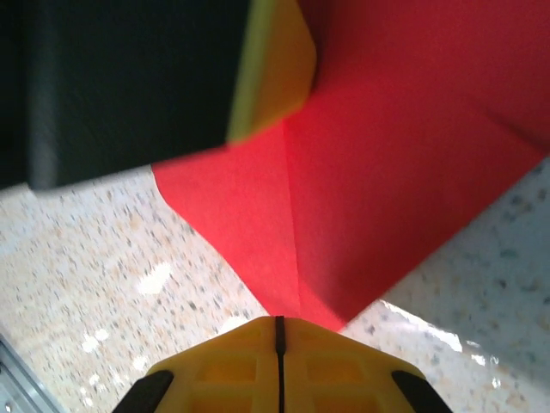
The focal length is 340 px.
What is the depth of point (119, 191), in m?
0.159
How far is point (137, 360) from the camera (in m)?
0.187
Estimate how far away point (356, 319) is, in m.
0.110
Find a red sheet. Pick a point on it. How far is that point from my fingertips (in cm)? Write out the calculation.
Where the fingertips would meet: pixel (281, 335), depth ≈ 9.3 cm
Red sheet: pixel (424, 118), depth ≈ 8.5 cm
Ahead = object depth - fingertip depth = 8.5 - 9.3 = -0.8 cm
Right of the fingertips ≈ 3.6 cm
Down from the fingertips ≈ -5.8 cm
Distance = sqrt(ahead^2 + right^2 + down^2) = sqrt((-0.8)^2 + 3.6^2 + (-5.8)^2) = 6.9 cm
